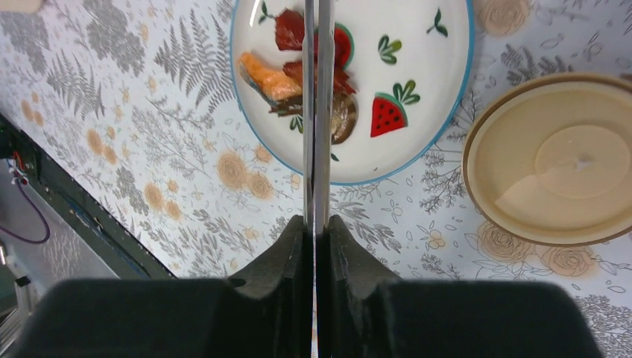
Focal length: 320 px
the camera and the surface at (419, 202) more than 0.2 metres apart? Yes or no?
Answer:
yes
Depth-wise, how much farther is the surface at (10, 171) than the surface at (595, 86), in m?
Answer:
0.526 metres
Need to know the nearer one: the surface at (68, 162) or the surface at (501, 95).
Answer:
the surface at (501, 95)
